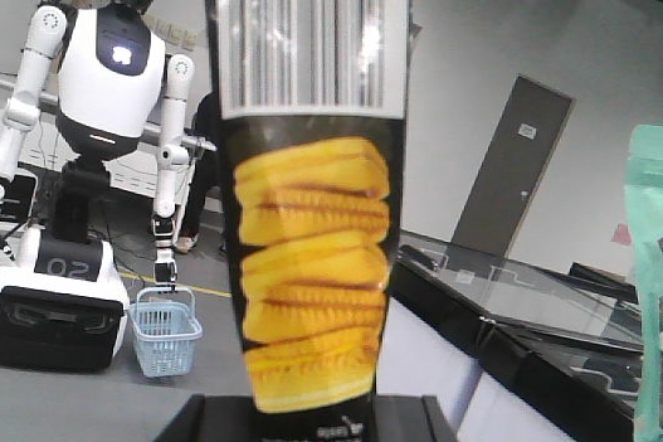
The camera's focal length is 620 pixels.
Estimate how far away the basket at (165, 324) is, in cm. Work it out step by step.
True size ~ 32.6 cm
Opposite edges: (159, 288), (174, 375)
Size in pixels = sqrt((174 - 159)**2 + (375 - 288)**2) = 88 px
Depth = focal length * true size / size in pixels = 620 * 32.6 / 88 = 229.7 cm
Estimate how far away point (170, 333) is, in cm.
233.1
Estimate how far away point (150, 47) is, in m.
1.994
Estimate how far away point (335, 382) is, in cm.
8.8
